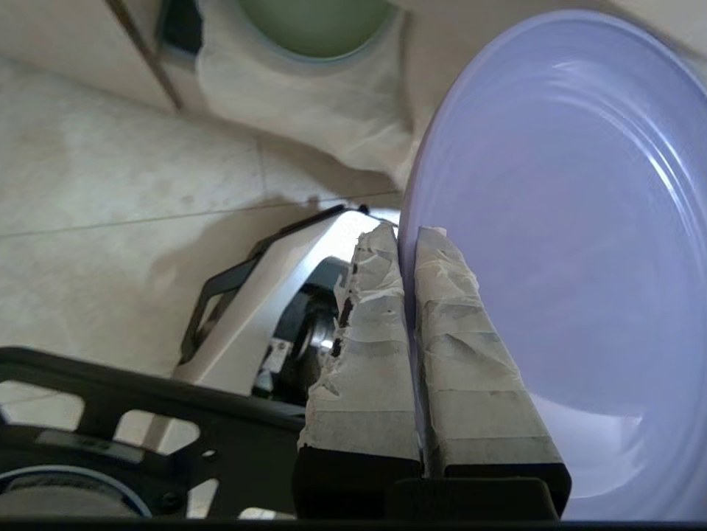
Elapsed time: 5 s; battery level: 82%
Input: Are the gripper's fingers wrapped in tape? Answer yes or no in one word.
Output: Yes
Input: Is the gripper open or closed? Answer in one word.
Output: Closed
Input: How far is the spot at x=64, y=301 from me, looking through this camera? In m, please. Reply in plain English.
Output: Its depth is about 0.977 m.
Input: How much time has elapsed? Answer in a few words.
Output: 5 seconds
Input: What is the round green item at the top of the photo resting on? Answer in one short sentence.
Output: The round green item is on a pale cloth.
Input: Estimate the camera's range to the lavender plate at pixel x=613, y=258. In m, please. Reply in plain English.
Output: It's 0.188 m away.
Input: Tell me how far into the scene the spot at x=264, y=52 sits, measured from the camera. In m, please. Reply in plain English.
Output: Around 0.521 m.
